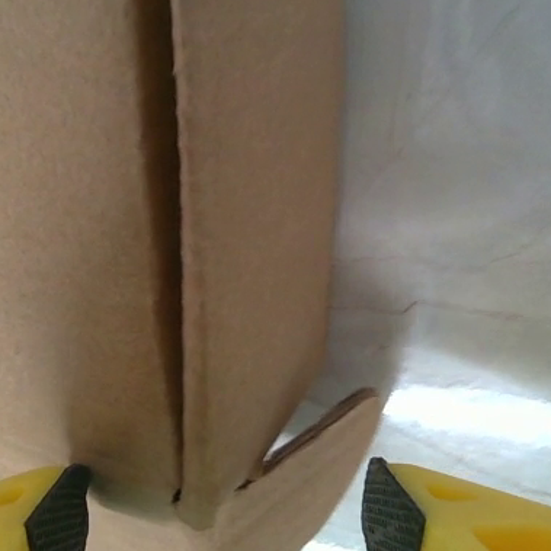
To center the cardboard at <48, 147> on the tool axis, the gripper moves 2.3 centimeters to the left and 5.5 centimeters up.
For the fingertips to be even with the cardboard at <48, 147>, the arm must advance 0.7 centimeters.
